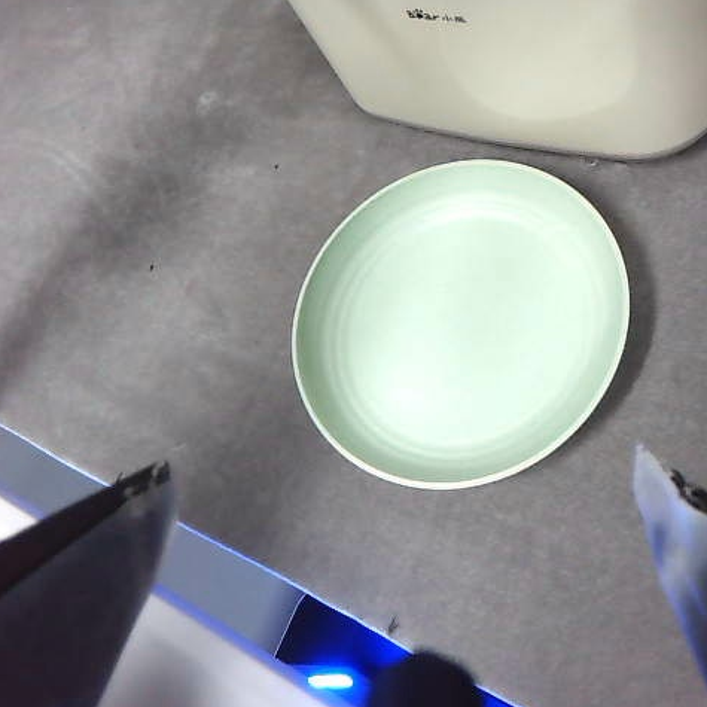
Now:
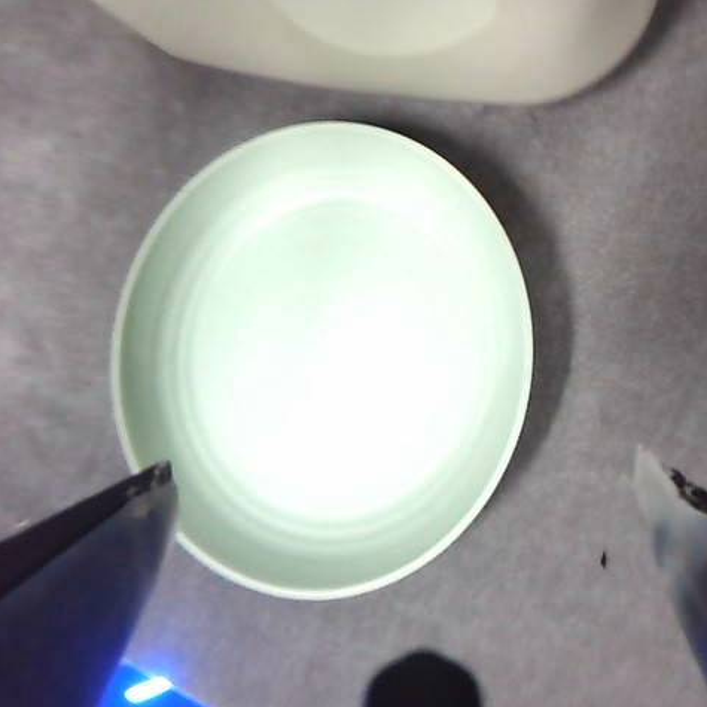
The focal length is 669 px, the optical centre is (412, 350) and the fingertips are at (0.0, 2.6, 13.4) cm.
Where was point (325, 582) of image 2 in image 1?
[441, 480]
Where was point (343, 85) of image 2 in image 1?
[494, 140]
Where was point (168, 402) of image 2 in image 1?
[328, 355]
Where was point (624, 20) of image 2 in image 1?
out of view
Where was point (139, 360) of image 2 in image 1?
[310, 325]
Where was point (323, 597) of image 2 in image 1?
[440, 488]
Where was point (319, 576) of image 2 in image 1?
[437, 478]
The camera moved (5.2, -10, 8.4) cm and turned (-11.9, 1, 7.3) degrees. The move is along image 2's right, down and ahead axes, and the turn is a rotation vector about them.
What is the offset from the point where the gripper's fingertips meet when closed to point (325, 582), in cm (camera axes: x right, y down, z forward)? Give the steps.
In image 1: (441, 480)
Lens distortion: small
Corrected for the turn = (441, 480) rotated by (11.9, -1, -7.3) degrees = (436, 336)
Shift in y = 336 − 582 = -246 px
Pixels from centre = 336 − 350 = -14 px
Depth = (focal length × move down − pixels from centre × move ahead) ÷ shift = (669 × (-10) − (-14) × 8.4) ÷ (-246) = (-6690 − (-117.6)) ÷ (-246) = -6572.4 ÷ (-246) = 26.7 cm
Right of the camera = (x − centre x) × depth ÷ focal length = (325 − 412) × 26.7 ÷ 669 = -3.5 cm
Down from the camera = (y − centre y) × depth ÷ focal length = (582 − 350) × 26.7 ÷ 669 = 9.3 cm
Offset = (right, down, depth) − fingertips = (-3.5, 9.3, 26.7) − (0.0, 2.6, 13.4) = (-3.5, 6.7, 13.3) cm
Would the fingertips close on that exact spot? no
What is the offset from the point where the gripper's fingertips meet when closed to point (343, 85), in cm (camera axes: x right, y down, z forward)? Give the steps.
In image 1: (494, 140)
Lens distortion: small
Corrected for the turn = (494, 140) rotated by (11.9, -1, -7.3) degrees = (450, -34)
Shift in y = -34 − 85 = -119 px
Pixels from centre = -34 − 350 = -384 px
Depth = (focal length × move down − pixels from centre × move ahead) ÷ shift = (669 × (-10) − (-384) × 8.4) ÷ (-119) = (-6690 − (-3225.6)) ÷ (-119) = -3464.4 ÷ (-119) = 29.1 cm
Right of the camera = (x − centre x) × depth ÷ focal length = (343 − 412) × 29.1 ÷ 669 = -3.0 cm
Down from the camera = (y − centre y) × depth ÷ focal length = (85 − 350) × 29.1 ÷ 669 = -11.5 cm
Offset = (right, down, depth) − fingertips = (-3.0, -11.5, 29.1) − (0.0, 2.6, 13.4) = (-3.0, -14.1, 15.7) cm
Would the fingertips close on that exact spot? no
